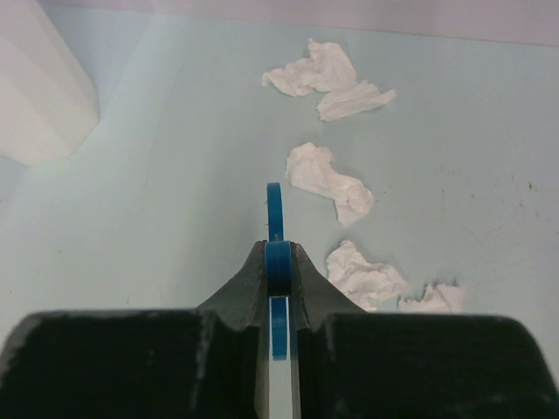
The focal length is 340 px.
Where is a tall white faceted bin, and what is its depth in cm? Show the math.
Pixel: (40, 96)
Endpoints: (49, 20), (49, 160)
Size in the image = 160 - 20 = 140 px
Physical size ~ 17.7 cm
Distance from the camera = focal length * physical size / size in the image = 340 * 17.7 / 140 = 43.0 cm
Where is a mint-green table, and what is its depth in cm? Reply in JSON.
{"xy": [175, 201], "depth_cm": 44.1}
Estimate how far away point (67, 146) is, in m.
0.47
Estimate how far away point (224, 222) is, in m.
0.43
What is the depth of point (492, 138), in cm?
44.4
